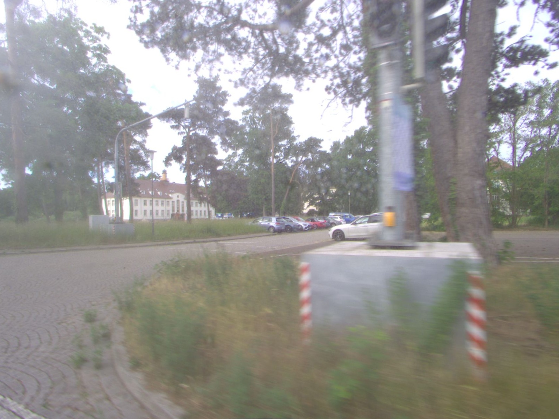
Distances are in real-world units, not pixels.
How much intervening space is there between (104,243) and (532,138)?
26.3 metres

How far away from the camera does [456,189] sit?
6618 millimetres

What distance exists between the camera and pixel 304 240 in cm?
2171

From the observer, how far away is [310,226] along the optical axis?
35528mm

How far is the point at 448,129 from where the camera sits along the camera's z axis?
695 cm

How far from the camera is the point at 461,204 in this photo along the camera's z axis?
654 cm

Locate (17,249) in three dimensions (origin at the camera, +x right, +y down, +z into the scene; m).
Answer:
(-13.09, 1.89, 16.39)

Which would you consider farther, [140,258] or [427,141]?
[140,258]

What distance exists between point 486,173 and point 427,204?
1438 millimetres

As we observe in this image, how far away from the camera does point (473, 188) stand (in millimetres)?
6511

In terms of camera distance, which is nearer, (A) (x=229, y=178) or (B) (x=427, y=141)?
(B) (x=427, y=141)

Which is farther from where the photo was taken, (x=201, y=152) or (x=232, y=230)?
(x=201, y=152)

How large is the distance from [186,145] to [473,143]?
33.0 m

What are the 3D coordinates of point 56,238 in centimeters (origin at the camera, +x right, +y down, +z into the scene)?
(-1214, 153, 1797)

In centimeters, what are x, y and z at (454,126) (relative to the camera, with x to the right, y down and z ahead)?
(343, -157, 701)

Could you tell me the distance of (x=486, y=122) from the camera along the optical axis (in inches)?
268

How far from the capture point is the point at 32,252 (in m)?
15.2

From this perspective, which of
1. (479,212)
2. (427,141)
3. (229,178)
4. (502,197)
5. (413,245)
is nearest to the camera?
(413,245)

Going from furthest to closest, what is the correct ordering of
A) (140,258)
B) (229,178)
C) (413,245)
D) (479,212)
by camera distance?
(229,178)
(140,258)
(479,212)
(413,245)

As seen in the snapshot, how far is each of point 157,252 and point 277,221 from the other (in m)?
17.3

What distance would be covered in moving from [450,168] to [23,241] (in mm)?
19783

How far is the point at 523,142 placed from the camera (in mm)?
27180

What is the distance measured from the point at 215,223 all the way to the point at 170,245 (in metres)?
6.37
